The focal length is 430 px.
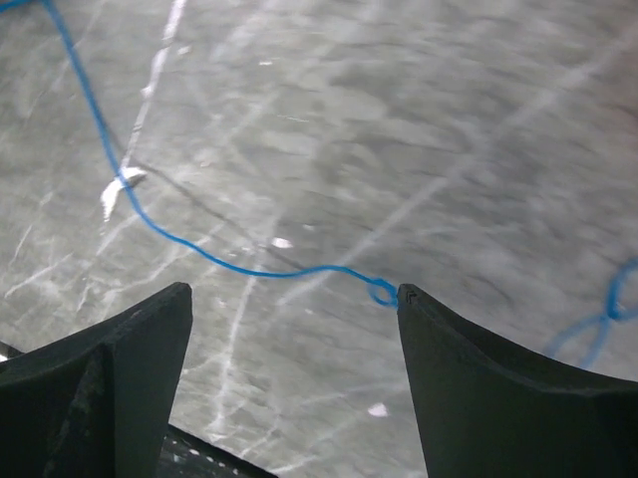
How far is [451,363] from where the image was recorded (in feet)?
0.307

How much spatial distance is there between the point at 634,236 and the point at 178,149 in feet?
0.690

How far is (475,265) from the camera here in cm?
20.5

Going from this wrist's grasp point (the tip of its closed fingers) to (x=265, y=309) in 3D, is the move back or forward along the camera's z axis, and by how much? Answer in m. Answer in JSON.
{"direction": "forward", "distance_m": 0.073}

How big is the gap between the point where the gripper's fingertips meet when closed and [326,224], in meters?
0.063

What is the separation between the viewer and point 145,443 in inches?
4.18

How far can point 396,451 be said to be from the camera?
0.243m

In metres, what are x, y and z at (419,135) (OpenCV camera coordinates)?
(0.044, -0.045, 0.189)

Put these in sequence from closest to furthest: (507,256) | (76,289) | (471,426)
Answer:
1. (471,426)
2. (507,256)
3. (76,289)

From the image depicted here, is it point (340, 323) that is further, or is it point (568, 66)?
point (340, 323)

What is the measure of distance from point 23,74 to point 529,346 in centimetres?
27.5

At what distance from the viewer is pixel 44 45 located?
19.1 cm

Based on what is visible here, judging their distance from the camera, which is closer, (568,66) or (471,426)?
(471,426)

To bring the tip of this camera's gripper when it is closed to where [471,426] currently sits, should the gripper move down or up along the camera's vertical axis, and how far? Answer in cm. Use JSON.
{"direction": "down", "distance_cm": 1.7}

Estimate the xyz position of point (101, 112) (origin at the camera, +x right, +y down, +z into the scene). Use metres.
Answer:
(-0.102, -0.059, 0.198)

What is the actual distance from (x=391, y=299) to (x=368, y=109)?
0.091 meters

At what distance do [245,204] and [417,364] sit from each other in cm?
11.6

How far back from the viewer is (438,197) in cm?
19.7

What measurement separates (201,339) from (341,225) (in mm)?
99

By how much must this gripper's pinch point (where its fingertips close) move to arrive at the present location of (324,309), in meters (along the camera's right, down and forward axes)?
(0.012, 0.017, 0.070)

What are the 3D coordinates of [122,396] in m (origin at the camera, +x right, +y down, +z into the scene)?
(-0.043, 0.034, 0.093)

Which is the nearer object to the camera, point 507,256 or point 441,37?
point 441,37

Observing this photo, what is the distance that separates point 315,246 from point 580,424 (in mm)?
164

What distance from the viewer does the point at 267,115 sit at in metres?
0.192

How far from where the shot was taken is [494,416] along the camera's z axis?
0.072m

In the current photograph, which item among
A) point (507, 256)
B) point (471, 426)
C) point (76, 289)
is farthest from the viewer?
point (76, 289)

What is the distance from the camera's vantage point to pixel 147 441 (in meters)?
0.107
